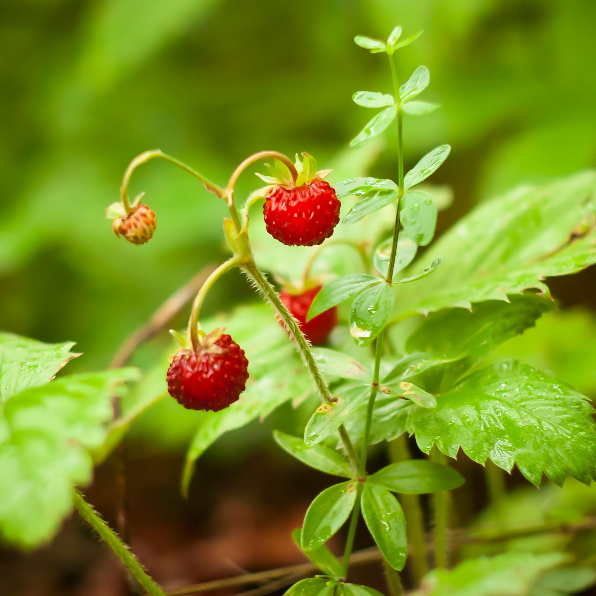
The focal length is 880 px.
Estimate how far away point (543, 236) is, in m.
0.191
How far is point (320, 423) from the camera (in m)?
0.145
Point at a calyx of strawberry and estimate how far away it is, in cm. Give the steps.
Pixel: (301, 170)
Opposite edges: (258, 177), (332, 170)
Apparent size = √((332 - 258)² + (177 - 170)²) = 74 px
Real size ≈ 1.2 cm
Distance = focal length × real size / apparent size = 880 × 1.2 / 74 = 14.3 cm
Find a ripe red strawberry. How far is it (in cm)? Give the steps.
Pixel: (300, 204)
Opposite edges: (297, 157), (305, 245)
Apparent size = √((305 - 297)² + (245 - 157)²) = 88 px
Real size ≈ 1.4 cm
Distance = focal length × real size / apparent size = 880 × 1.4 / 88 = 14.0 cm
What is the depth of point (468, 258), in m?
0.197
